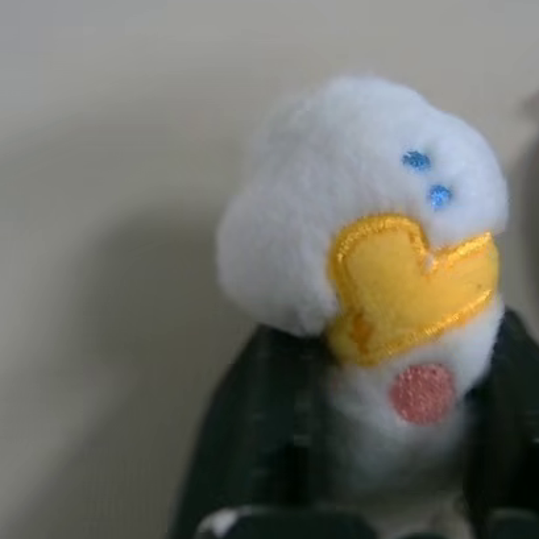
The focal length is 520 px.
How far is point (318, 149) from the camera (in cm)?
7.2
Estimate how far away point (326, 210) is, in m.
0.069
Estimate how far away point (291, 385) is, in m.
0.066
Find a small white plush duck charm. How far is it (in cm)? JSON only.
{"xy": [369, 260], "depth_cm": 6.7}
